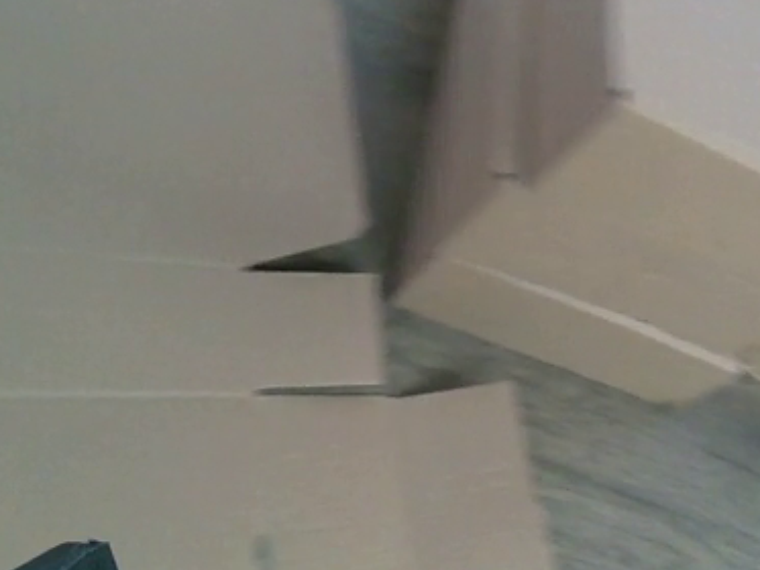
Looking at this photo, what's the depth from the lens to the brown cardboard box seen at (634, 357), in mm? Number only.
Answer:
423
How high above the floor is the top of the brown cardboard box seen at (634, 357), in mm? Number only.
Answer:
56
